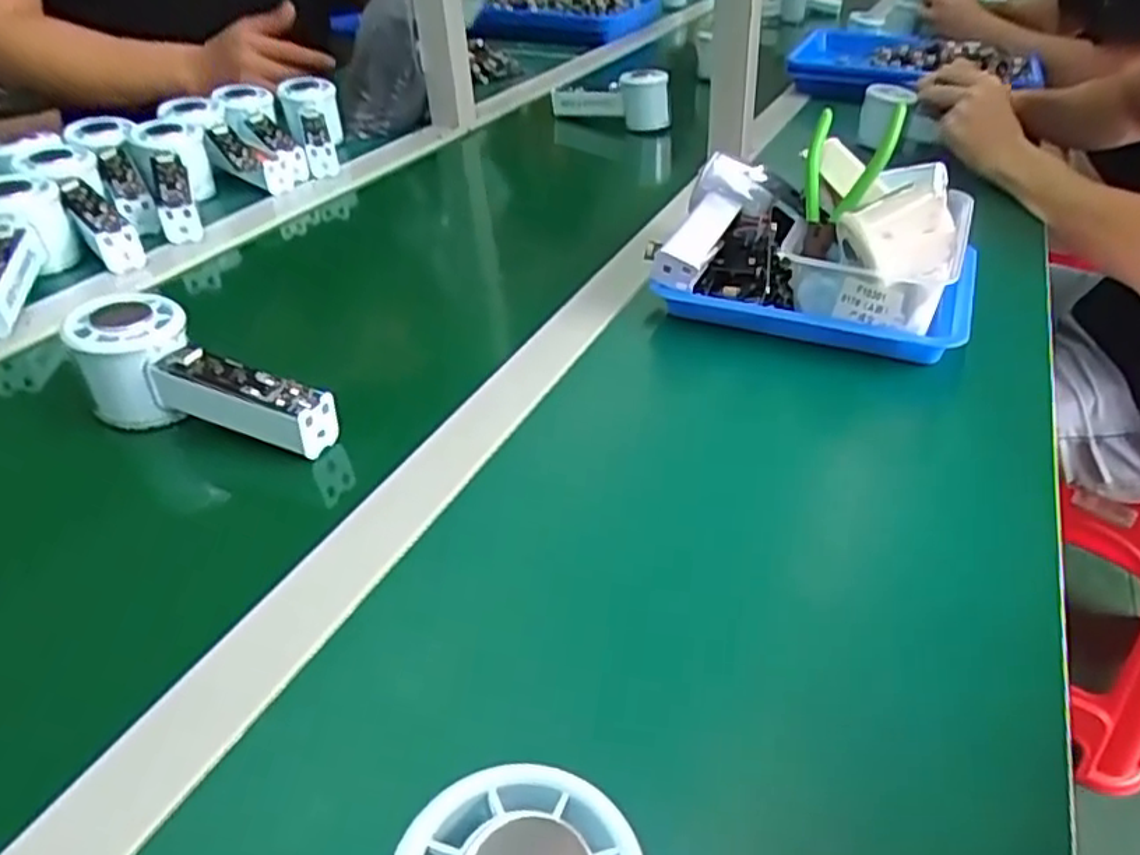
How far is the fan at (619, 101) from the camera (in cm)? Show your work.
Opposite edges: (551, 104), (669, 100)
Real size ≈ 14.3 cm
Apparent size = sqrt((669 - 551)^2 + (104 - 100)^2) = 118 px
Focal length ≈ 800 px
Depth = focal length * real size / apparent size = 800 * 14.3 / 118 = 96.9 cm
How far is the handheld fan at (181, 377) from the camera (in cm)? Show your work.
Opposite edges: (68, 350), (331, 392)
Real size ≈ 14.6 cm
Apparent size = sqrt((331 - 68)^2 + (392 - 350)^2) = 266 px
Depth = focal length * real size / apparent size = 800 * 14.6 / 266 = 43.9 cm
